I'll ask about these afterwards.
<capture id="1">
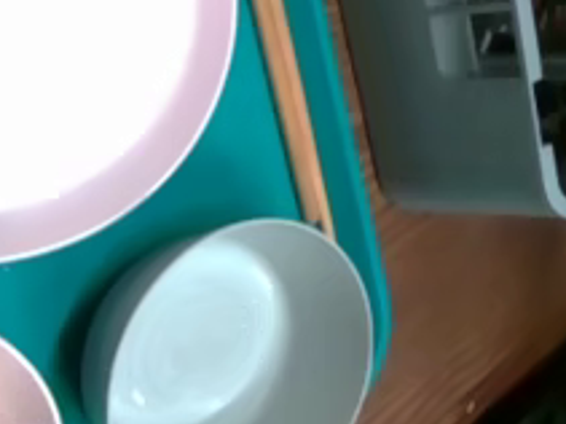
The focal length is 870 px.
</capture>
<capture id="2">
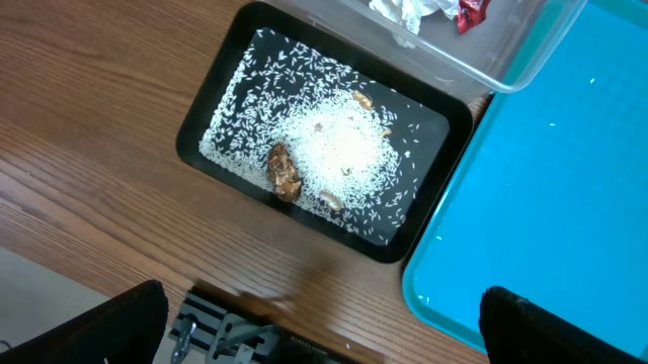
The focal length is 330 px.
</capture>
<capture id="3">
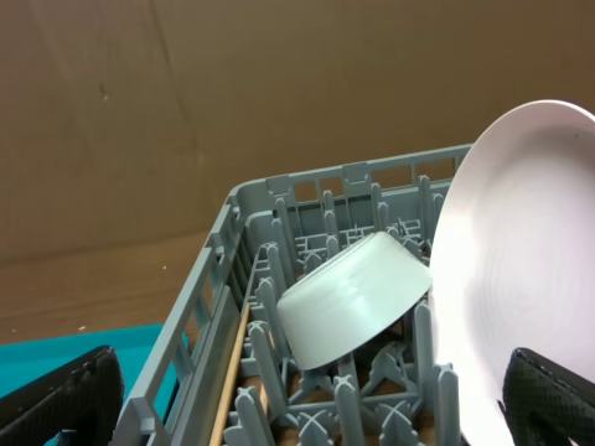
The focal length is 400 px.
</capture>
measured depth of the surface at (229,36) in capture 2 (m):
0.343
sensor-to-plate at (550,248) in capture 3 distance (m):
0.210
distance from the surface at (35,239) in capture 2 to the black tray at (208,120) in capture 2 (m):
0.255
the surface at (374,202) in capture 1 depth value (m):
0.448
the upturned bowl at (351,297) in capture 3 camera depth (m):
0.237
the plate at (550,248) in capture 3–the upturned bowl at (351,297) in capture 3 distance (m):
0.112
